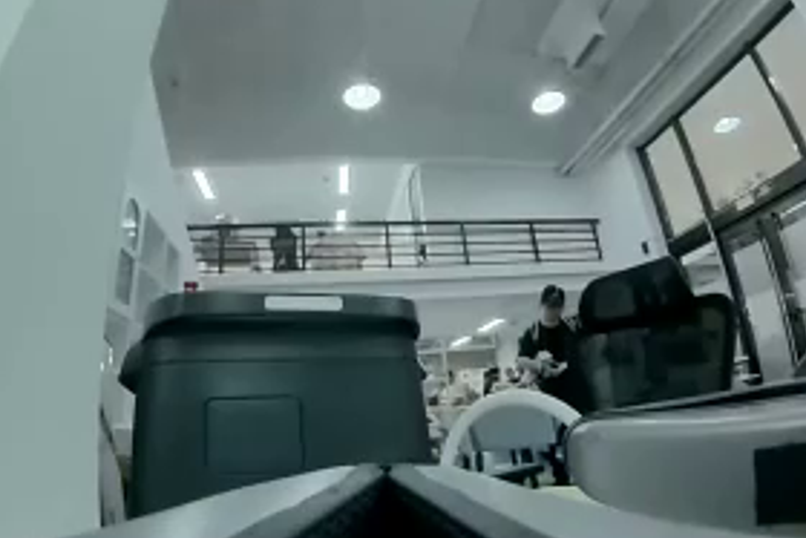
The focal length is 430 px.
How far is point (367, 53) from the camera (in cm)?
511.9
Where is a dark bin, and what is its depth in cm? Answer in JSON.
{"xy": [272, 389], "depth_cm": 66.7}
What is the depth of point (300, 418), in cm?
66.4
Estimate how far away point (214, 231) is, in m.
5.949
